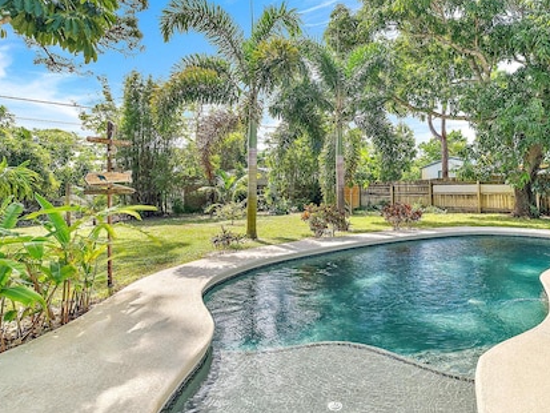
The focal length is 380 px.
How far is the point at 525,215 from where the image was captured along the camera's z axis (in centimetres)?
1313

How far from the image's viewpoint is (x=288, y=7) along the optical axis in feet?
31.4

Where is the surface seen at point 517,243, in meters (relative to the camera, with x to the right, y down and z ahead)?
(6.20, 0.95, 8.83)

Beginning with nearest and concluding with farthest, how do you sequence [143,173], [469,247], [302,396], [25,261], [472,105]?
[302,396], [25,261], [469,247], [472,105], [143,173]

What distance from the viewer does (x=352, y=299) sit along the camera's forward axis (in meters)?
5.58

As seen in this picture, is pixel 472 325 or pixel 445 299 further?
pixel 445 299

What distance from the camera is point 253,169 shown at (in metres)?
10.4

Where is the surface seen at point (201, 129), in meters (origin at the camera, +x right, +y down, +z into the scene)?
(-3.19, -3.53, 17.56)

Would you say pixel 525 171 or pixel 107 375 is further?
pixel 525 171

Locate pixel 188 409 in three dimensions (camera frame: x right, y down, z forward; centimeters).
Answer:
(-61, 150, 303)

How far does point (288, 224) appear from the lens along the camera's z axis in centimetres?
1316

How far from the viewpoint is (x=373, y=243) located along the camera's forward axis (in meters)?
9.17

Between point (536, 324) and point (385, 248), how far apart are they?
195 inches

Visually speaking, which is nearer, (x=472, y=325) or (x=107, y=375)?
(x=107, y=375)

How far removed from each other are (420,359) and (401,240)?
613cm

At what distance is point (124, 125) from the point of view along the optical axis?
16540 mm

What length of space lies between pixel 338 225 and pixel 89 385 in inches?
338

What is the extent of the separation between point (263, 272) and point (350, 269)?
1.67 m

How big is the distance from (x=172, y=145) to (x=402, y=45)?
10865 mm

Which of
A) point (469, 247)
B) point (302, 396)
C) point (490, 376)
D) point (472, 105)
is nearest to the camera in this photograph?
point (490, 376)

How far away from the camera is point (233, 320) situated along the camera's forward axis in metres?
5.00

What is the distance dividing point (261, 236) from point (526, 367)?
829cm

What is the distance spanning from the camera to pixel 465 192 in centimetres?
1568
